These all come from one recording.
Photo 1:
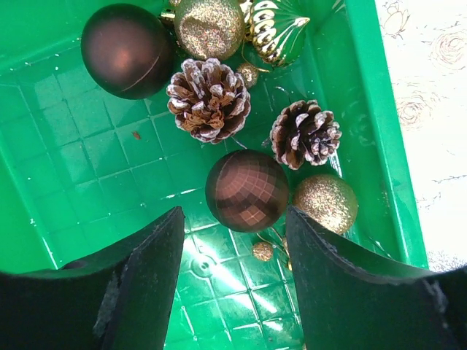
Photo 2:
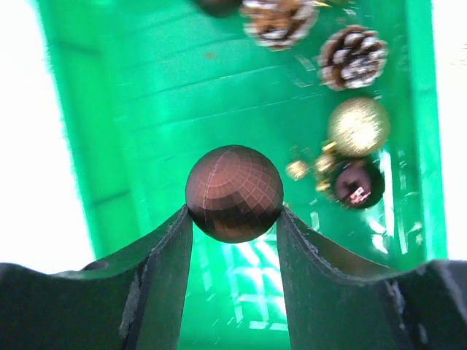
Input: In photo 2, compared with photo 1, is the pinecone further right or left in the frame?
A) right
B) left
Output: A
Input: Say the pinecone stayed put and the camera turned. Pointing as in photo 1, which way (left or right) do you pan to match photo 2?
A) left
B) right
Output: A
